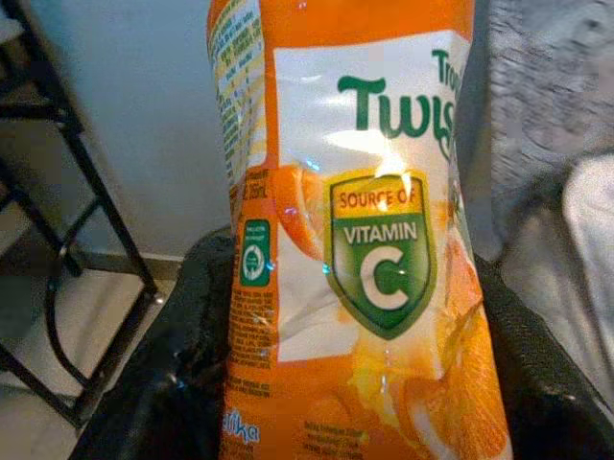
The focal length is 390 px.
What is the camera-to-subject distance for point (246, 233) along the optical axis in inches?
2.53

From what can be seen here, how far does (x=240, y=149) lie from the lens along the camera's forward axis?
6.8 cm

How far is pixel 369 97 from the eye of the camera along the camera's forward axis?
6.0 centimetres

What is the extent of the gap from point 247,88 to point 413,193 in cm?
3.3

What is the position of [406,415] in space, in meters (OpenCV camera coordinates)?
(0.014, 0.028, 0.056)

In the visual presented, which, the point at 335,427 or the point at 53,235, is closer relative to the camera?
the point at 335,427

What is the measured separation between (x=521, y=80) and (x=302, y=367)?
432 mm

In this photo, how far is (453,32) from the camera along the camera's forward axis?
62 millimetres

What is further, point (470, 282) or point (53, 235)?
point (53, 235)

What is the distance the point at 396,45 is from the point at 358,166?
20mm

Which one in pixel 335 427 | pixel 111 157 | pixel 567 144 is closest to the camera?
pixel 335 427

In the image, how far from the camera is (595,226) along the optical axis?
0.345 m

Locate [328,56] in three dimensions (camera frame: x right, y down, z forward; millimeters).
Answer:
(3, -27, 61)

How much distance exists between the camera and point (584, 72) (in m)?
0.372

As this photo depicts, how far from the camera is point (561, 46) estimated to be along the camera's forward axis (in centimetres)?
37.0

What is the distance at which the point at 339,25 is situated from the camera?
6.0 cm

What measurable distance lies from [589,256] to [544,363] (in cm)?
34.9

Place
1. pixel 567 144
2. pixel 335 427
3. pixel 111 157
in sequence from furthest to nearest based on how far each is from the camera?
pixel 111 157 > pixel 567 144 > pixel 335 427

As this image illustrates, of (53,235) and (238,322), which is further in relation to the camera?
(53,235)

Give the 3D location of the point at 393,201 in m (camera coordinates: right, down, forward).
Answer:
(0.013, -0.004, 0.060)

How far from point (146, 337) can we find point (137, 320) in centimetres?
99.9

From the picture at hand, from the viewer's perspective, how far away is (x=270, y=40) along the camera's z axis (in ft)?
0.205
